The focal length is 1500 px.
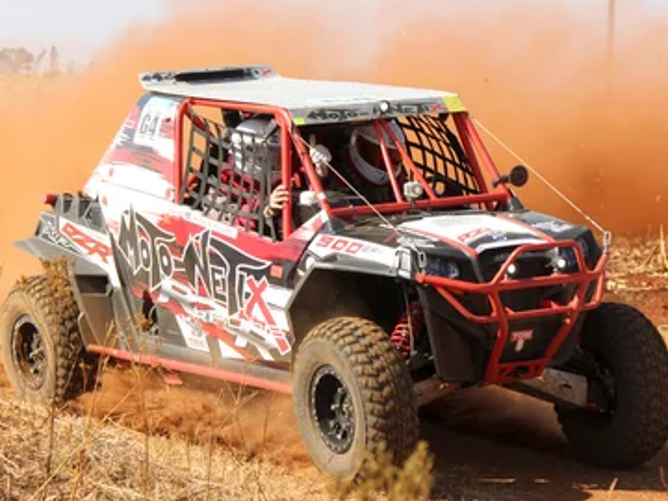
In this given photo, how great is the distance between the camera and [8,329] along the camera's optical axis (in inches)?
411

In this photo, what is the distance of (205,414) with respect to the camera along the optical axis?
925cm

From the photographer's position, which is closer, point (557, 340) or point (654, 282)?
point (557, 340)

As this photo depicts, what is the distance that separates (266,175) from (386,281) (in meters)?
0.96

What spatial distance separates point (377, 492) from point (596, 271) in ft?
5.77

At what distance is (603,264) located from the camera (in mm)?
8376

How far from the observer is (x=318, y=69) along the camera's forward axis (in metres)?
20.8

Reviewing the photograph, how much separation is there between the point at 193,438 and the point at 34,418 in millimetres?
2215

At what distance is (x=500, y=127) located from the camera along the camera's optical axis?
71.3 ft

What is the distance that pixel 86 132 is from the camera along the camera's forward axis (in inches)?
713

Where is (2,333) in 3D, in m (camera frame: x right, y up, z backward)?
(-2.30, -0.57, -10.46)

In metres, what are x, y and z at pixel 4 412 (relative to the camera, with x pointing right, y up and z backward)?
(-1.55, -0.76, -7.10)

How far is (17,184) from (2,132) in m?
1.30

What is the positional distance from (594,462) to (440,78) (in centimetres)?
1408

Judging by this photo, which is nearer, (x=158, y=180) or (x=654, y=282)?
(x=158, y=180)

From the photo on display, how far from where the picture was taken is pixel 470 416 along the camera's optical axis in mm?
10026

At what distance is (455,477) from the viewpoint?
856 centimetres

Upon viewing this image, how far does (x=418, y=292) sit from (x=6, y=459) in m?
2.55

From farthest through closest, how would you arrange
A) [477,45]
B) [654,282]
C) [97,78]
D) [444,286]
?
[477,45] > [97,78] > [654,282] > [444,286]

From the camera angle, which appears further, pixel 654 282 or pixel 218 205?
pixel 654 282

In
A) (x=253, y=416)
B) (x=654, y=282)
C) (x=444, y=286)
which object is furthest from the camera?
(x=654, y=282)

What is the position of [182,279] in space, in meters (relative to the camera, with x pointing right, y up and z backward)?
(-0.93, -0.18, -9.29)

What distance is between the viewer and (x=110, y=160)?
10066 mm
